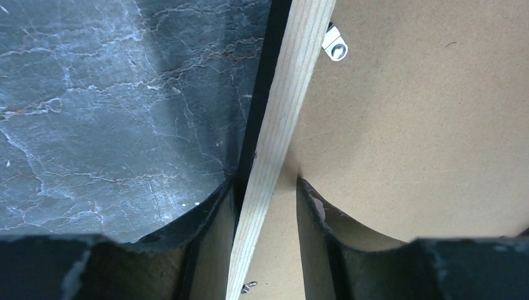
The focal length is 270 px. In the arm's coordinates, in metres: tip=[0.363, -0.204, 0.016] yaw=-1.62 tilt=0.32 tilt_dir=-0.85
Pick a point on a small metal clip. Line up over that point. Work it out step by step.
Small metal clip: pixel (335, 47)
Spot straight below the gripper: (265, 184)
Error right in the picture ≈ 0.028 m
Error up in the picture ≈ 0.072 m
Picture right, in the arm's axes = (cos(yaw), sin(yaw)) = (cos(-1.62), sin(-1.62)) = (-0.049, -0.999)
Picture up, in the arm's axes = (-sin(yaw), cos(yaw)) = (0.999, -0.049)
Move = error right * picture right + error up * picture up = 0.028 * (-0.049, -0.999) + 0.072 * (0.999, -0.049) = (0.071, -0.032) m
Target = tip + move = (0.363, -0.204) + (0.071, -0.032) = (0.434, -0.236) m
Length of the move = sqrt(0.071^2 + (-0.032)^2) = 0.078 m
Already lined up (within 0.02 m)? 0.078 >= 0.02, so no
